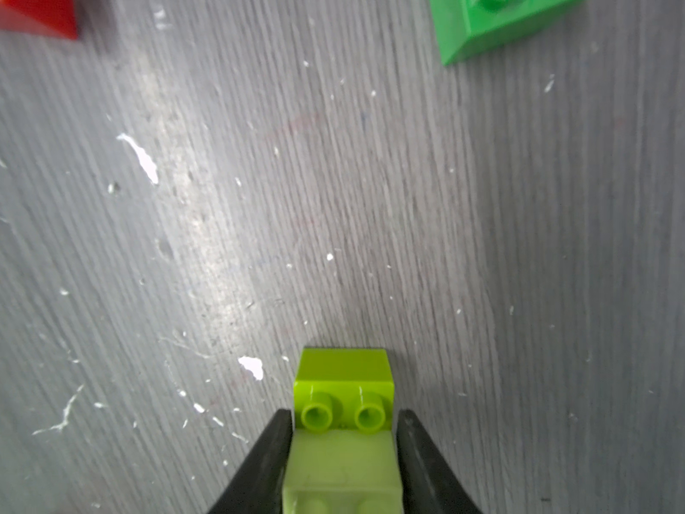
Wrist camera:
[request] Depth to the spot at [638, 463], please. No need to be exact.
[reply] 0.12 meters.
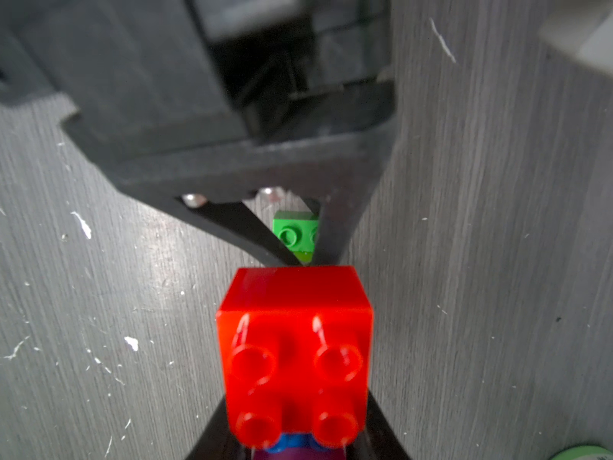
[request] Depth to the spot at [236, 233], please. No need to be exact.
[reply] 0.08 meters.
